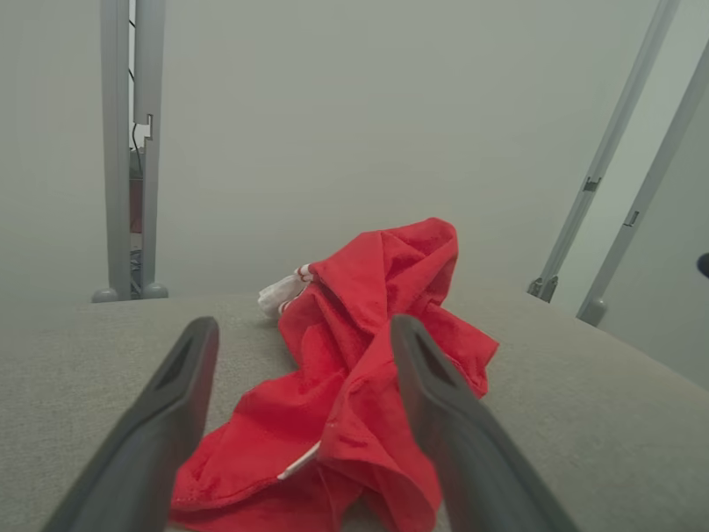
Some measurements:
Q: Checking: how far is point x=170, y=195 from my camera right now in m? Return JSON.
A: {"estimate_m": 0.629}
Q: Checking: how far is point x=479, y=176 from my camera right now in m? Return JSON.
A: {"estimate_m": 0.932}
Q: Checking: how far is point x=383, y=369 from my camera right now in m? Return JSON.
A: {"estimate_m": 0.213}
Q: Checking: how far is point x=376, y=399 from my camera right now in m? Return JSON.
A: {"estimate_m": 0.205}
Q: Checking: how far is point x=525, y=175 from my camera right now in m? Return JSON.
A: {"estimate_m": 0.997}
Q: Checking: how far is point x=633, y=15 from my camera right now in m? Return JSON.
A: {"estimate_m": 0.948}
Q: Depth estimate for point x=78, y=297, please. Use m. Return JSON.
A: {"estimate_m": 0.604}
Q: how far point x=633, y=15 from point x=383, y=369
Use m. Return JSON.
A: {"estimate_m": 1.081}
